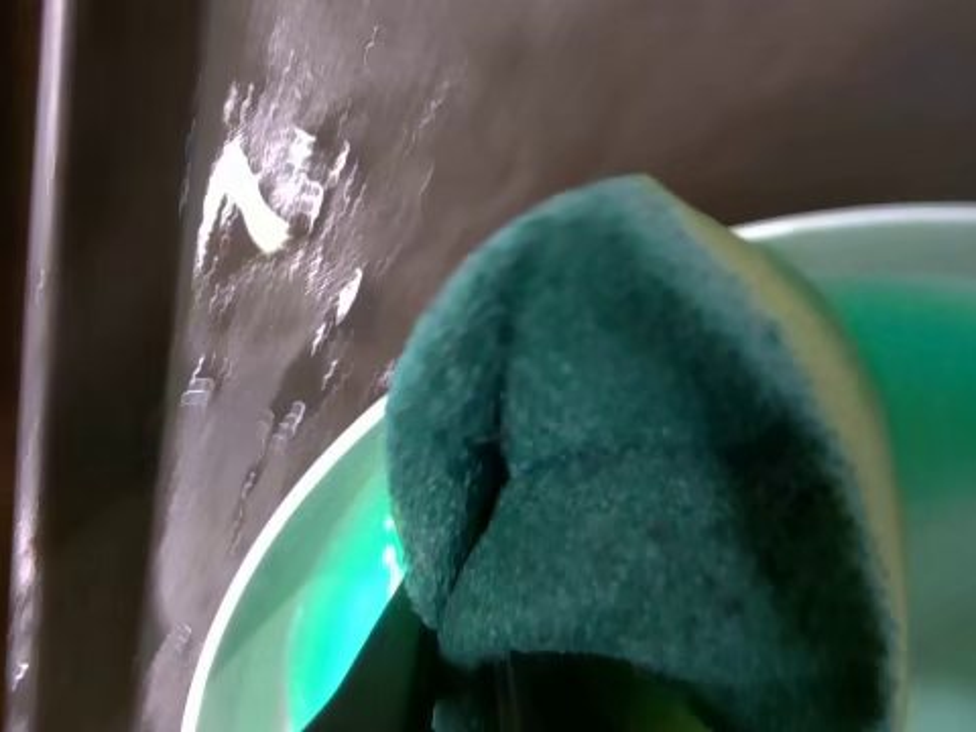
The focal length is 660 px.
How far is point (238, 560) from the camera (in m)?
0.110
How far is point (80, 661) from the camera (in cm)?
10.8
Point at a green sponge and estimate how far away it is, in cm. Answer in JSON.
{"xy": [645, 501], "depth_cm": 6.9}
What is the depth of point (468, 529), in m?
0.071
